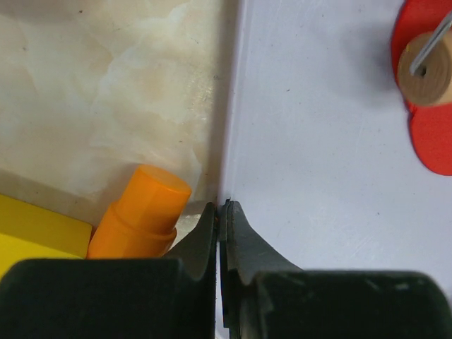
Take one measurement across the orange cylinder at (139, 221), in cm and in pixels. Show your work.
Real span: about 3.0 cm
Edge pixels: (110, 205), (173, 239)
Span in pixels = sqrt((173 - 110)^2 + (239 - 205)^2) = 72 px
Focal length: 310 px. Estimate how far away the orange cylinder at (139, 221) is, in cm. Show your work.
Depth = focal length * real span / span in pixels = 310 * 3.0 / 72 = 12.9 cm
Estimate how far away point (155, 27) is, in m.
0.120
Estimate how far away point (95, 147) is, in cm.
13.0
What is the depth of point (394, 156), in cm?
17.0
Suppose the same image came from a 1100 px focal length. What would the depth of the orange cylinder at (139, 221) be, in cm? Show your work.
Depth = focal length * real span / span in pixels = 1100 * 3.0 / 72 = 45.8 cm
